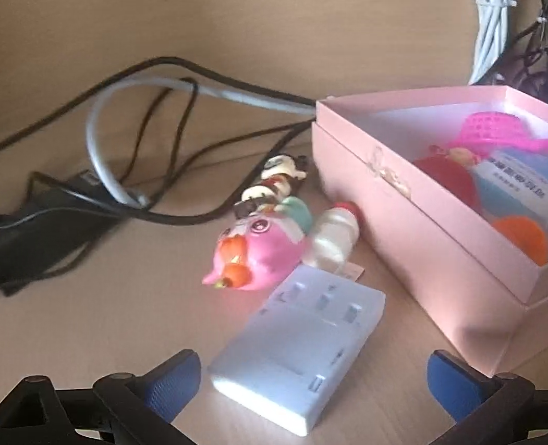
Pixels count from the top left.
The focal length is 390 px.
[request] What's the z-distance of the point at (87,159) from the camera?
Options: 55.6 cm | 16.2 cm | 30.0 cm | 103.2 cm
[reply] 30.0 cm
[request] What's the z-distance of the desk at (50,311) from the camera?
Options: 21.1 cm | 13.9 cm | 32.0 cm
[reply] 21.1 cm
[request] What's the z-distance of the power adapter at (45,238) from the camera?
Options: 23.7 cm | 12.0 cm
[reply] 23.7 cm
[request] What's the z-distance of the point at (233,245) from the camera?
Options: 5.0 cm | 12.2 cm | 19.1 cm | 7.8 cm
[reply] 19.1 cm
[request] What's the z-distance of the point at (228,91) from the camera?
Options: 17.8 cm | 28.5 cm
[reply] 28.5 cm
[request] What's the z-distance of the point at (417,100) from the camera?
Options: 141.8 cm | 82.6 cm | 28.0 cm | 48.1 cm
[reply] 28.0 cm
